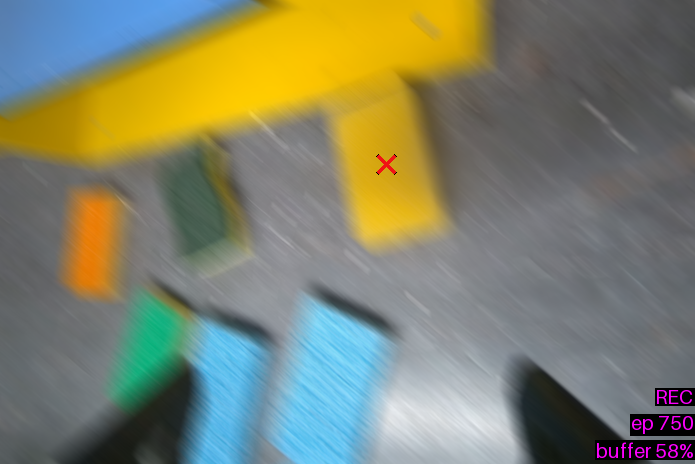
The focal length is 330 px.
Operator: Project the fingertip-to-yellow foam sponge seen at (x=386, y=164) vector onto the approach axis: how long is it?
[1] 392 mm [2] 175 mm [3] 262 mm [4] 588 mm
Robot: 2
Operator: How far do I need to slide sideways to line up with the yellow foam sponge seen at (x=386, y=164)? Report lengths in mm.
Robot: right: 18 mm
